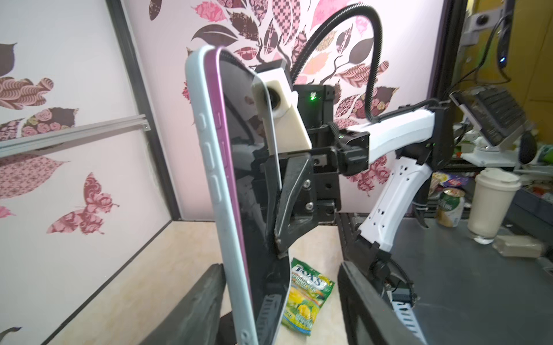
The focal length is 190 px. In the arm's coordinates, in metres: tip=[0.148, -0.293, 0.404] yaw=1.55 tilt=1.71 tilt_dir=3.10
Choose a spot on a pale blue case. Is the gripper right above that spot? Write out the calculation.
Pale blue case: at (233, 262)
Going straight down, the gripper lands at: (285, 326)
Offset right in the picture ~ -0.017 m
Offset up in the picture ~ -0.008 m, after correcting for the viewing angle (in raw pixels, the point is above the landing spot)
Picture right, in the arm's axes = (cos(yaw), sin(yaw)) = (cos(1.55), sin(1.55)) = (0.021, 1.000)
Picture up, in the arm's axes = (-sin(yaw), cos(yaw)) = (-1.000, 0.021)
Move = offset right * picture right + offset up * picture up = -0.017 * (0.021, 1.000) + (-0.008) * (-1.000, 0.021) = (0.008, -0.017) m
Target = tip + move = (0.148, -0.293) + (0.008, -0.017) = (0.156, -0.310) m
Distance to move = sqrt(0.008**2 + (-0.017)**2) = 0.019 m
Lined up (within 0.02 m)? 0.019 < 0.02, so yes
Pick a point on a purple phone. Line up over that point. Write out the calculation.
Purple phone: at (237, 107)
Going straight down, the gripper lands at: (285, 326)
Offset right in the picture ~ -0.010 m
Offset up in the picture ~ 0.023 m
Picture right, in the arm's axes = (cos(yaw), sin(yaw)) = (cos(1.55), sin(1.55)) = (0.021, 1.000)
Picture up, in the arm's axes = (-sin(yaw), cos(yaw)) = (-1.000, 0.021)
Move = offset right * picture right + offset up * picture up = -0.010 * (0.021, 1.000) + 0.023 * (-1.000, 0.021) = (-0.023, -0.010) m
Target = tip + move = (0.148, -0.293) + (-0.023, -0.010) = (0.125, -0.303) m
Distance to move = sqrt((-0.023)**2 + (-0.010)**2) = 0.025 m
Lined up before the move (within 0.02 m)? 0.025 >= 0.02, so no
